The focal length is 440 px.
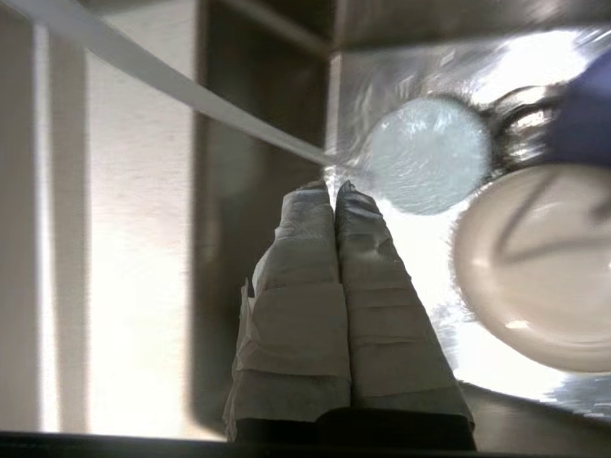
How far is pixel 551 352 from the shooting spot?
42.6 centimetres

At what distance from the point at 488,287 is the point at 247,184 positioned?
0.859 ft

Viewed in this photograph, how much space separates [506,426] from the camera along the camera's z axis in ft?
1.46

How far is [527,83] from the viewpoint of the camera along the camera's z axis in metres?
0.42

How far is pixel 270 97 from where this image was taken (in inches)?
17.59

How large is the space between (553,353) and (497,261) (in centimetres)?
10.2

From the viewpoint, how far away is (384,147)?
1.517 feet

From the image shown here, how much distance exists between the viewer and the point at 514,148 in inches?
17.13

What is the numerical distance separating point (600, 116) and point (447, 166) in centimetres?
13.5

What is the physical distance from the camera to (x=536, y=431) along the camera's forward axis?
43.2 cm

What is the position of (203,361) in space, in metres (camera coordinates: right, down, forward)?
(-0.095, 0.123, 0.400)

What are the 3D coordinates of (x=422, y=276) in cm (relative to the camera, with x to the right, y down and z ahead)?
(13.3, 5.4, 50.1)

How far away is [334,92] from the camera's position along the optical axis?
0.52 meters

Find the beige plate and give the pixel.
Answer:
[579, 267]

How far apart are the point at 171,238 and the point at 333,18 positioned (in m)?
0.27
